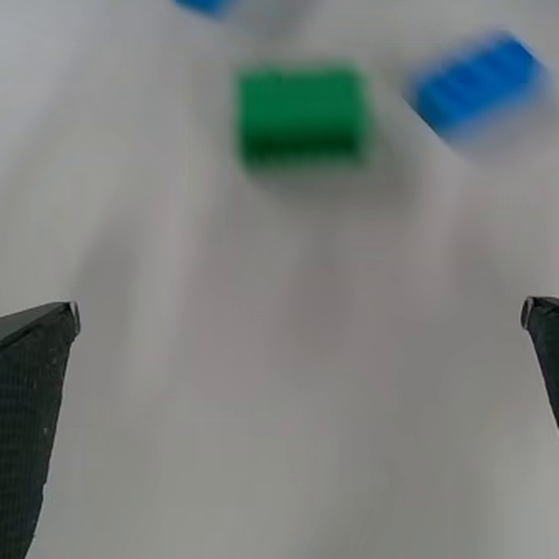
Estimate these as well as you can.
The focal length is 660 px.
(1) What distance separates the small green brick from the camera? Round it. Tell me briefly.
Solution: Its depth is about 16 centimeters.
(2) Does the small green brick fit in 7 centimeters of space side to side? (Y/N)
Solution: Y
